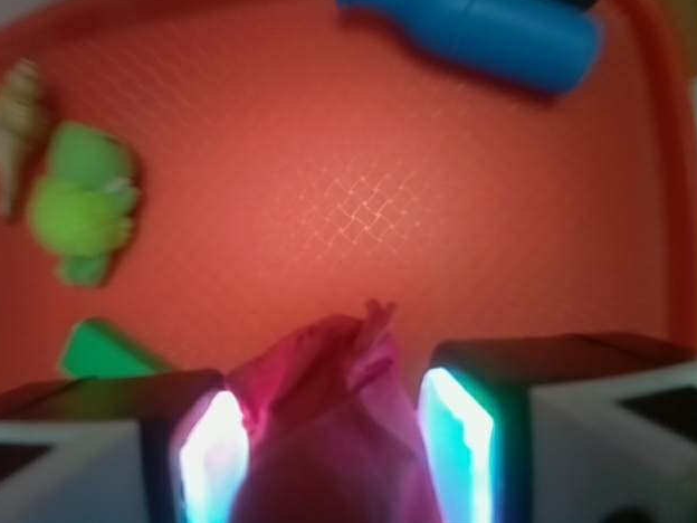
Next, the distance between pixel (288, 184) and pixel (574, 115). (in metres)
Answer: 0.137 metres
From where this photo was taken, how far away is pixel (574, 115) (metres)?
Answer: 0.167 metres
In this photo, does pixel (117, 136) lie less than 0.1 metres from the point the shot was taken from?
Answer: Nope
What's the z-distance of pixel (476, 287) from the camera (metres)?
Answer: 0.172 metres
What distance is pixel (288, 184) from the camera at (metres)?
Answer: 0.176 metres
